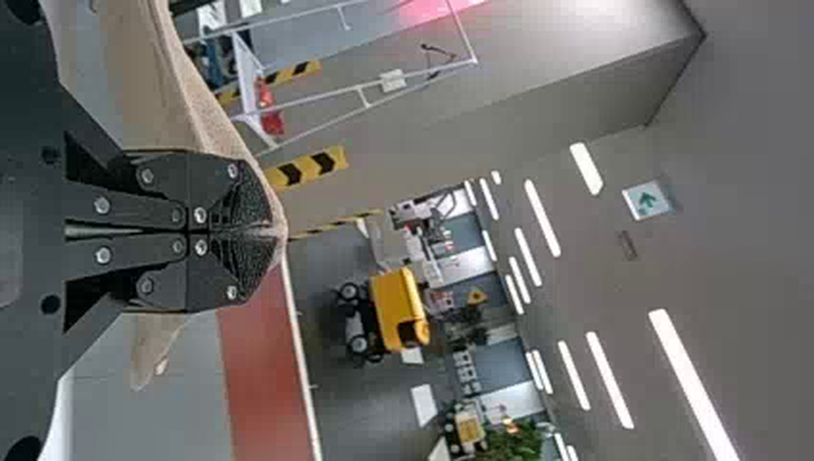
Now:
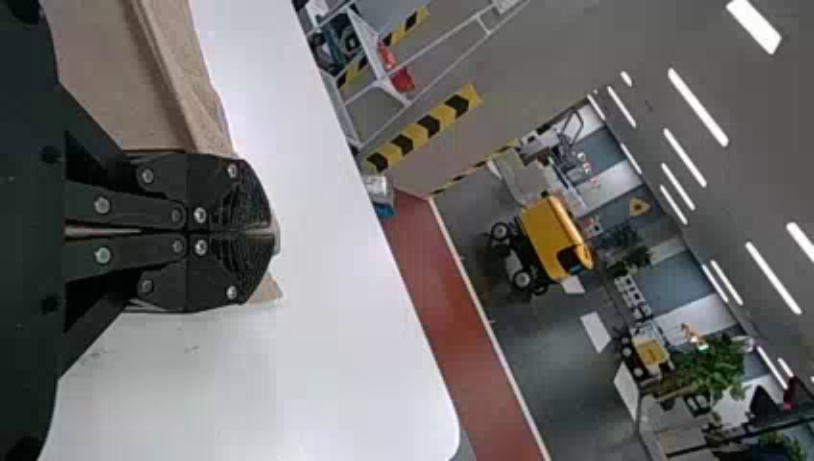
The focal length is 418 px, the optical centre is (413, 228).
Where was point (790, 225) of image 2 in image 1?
[589, 334]
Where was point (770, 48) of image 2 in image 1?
[593, 190]
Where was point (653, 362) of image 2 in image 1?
[469, 440]
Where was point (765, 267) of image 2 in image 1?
[570, 365]
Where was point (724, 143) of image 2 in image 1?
[556, 254]
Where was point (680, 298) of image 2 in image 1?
[505, 380]
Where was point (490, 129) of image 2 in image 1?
[353, 194]
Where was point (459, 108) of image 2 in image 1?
[325, 166]
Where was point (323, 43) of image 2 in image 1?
[203, 56]
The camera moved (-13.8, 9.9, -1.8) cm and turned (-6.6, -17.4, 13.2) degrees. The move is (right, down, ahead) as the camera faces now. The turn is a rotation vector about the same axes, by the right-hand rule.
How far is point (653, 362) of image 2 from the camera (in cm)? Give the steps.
In image 1: (469, 440)
Lens distortion: small
Without the rotation = (469, 440) rotated by (6.6, 17.4, -13.2) degrees = (647, 368)
Disparity in x = 647 - 653 = -6 px, too small to triangulate
Estimated depth ≈ 731.1 cm
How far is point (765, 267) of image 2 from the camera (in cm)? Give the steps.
In image 1: (570, 365)
Lens distortion: small
Without the rotation = (570, 365) rotated by (6.6, 17.4, -13.2) degrees = (759, 273)
Disparity in x = 759 - 765 = -6 px, too small to triangulate
Estimated depth ≈ 663.7 cm
